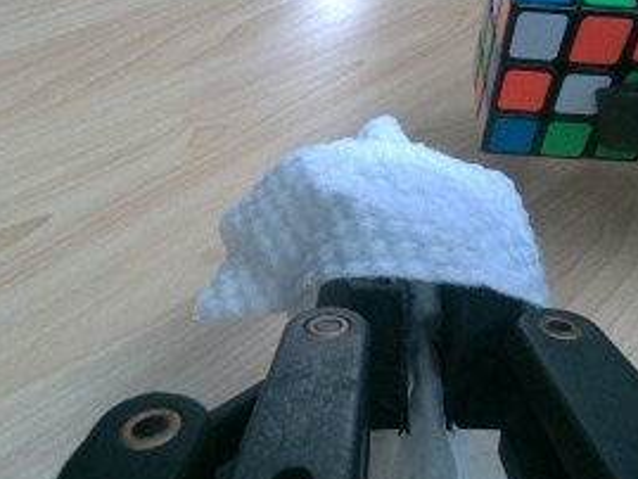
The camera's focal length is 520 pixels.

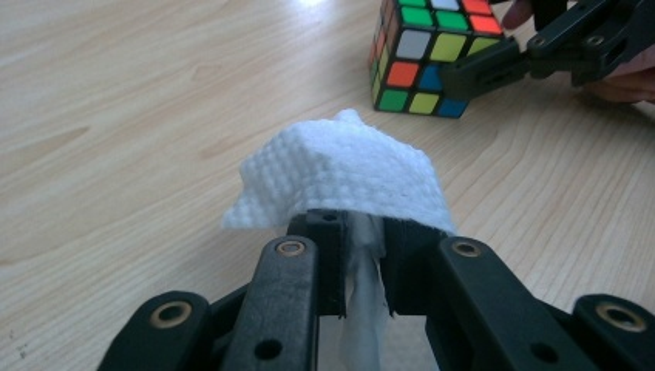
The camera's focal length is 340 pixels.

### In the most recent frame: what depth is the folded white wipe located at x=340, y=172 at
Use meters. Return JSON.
{"estimate_m": 0.090}

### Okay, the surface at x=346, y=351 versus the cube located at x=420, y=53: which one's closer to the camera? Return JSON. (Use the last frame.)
{"estimate": "surface at x=346, y=351"}

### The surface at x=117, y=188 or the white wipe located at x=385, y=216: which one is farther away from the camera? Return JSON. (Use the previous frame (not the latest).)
{"estimate": "surface at x=117, y=188"}

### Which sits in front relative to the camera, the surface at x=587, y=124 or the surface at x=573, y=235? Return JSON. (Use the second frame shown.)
{"estimate": "surface at x=573, y=235"}

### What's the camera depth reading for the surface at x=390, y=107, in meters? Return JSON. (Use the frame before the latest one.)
{"estimate_m": 0.263}

